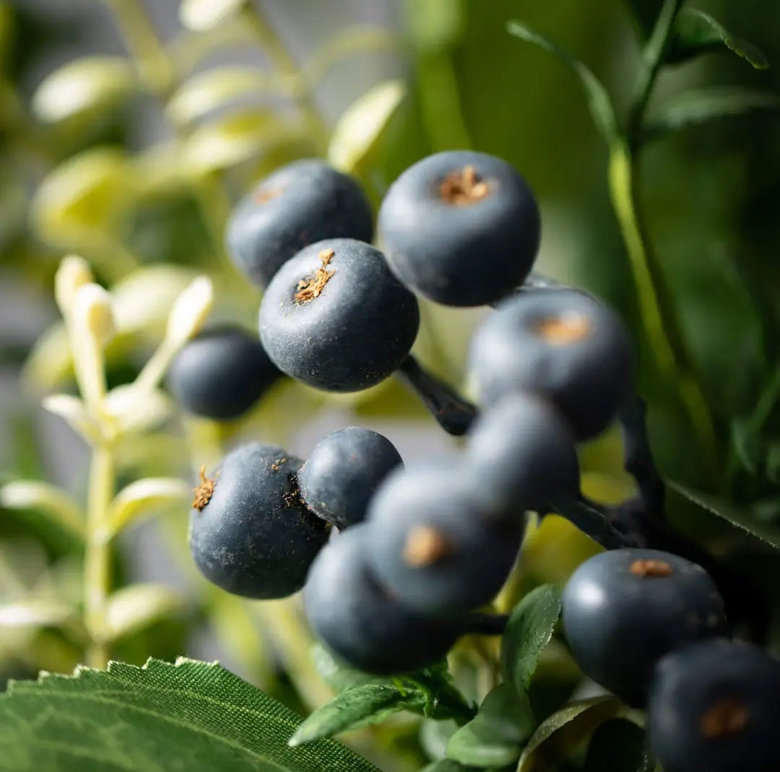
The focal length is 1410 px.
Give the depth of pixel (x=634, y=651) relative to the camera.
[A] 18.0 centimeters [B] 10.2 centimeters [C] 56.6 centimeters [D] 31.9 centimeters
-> B
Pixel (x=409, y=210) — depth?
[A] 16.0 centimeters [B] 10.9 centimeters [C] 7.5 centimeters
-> B
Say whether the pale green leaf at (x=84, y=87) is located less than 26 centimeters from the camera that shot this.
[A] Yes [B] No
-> A
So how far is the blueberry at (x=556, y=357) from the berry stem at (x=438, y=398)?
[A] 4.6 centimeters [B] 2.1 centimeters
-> B
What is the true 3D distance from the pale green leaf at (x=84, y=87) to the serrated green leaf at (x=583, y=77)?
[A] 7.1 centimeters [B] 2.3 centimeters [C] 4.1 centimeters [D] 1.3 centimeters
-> A
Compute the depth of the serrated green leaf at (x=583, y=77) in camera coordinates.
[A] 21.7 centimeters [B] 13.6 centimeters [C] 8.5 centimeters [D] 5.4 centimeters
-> B
